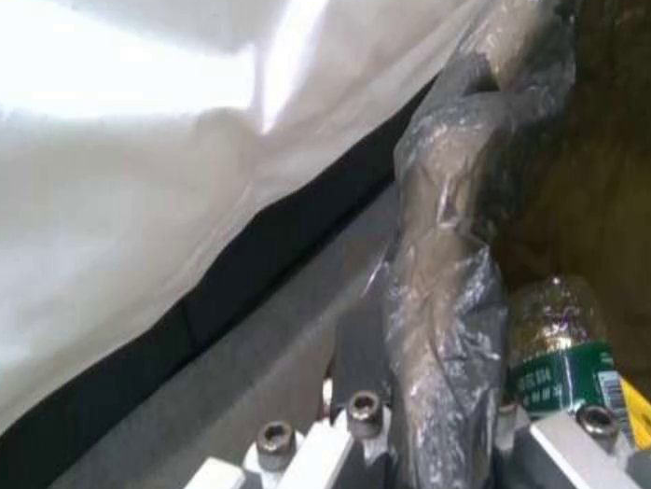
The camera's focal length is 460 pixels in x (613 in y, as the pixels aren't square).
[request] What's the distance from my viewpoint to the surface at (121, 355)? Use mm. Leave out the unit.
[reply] 361
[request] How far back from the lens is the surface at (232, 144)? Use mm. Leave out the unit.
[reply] 246
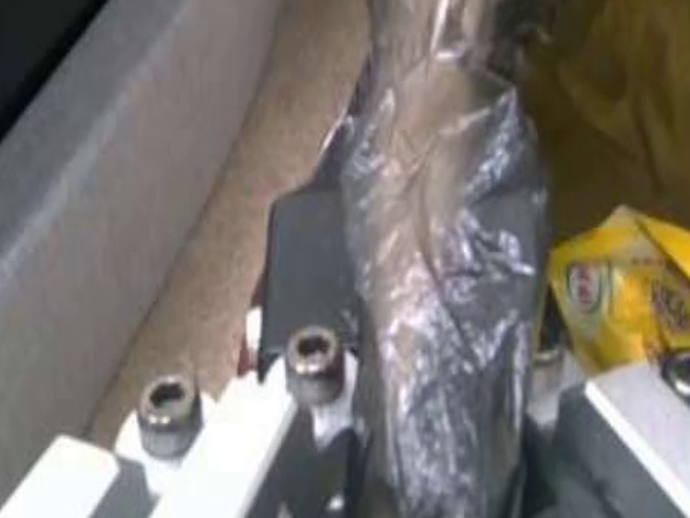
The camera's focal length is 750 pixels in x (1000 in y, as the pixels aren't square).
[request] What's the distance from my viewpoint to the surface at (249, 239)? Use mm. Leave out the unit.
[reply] 672
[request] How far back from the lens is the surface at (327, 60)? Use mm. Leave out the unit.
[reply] 771
